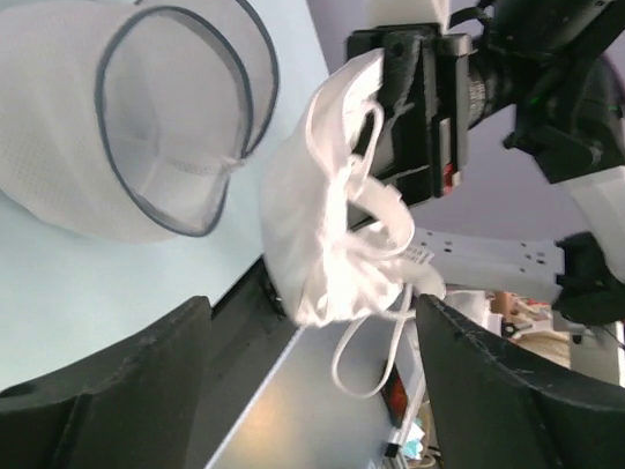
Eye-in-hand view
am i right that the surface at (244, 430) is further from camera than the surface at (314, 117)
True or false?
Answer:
true
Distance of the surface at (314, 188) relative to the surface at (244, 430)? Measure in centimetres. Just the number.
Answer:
42.6
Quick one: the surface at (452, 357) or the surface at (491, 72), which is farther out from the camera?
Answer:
surface at (491, 72)
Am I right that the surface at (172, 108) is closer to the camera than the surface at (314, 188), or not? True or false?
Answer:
false
